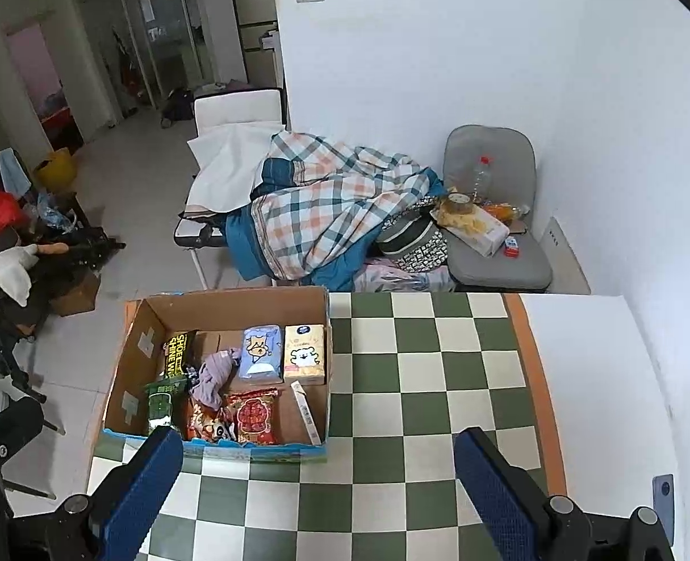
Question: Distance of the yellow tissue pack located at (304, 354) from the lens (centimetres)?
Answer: ~51.8 cm

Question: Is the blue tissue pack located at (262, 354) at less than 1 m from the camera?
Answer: yes

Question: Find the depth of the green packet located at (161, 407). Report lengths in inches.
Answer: ~17.8 in

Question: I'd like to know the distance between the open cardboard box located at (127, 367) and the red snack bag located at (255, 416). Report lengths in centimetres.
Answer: ~22.4 cm

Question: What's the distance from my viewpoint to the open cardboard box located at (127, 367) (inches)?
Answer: ~18.3 in

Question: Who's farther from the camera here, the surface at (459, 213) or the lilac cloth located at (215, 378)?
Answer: the surface at (459, 213)

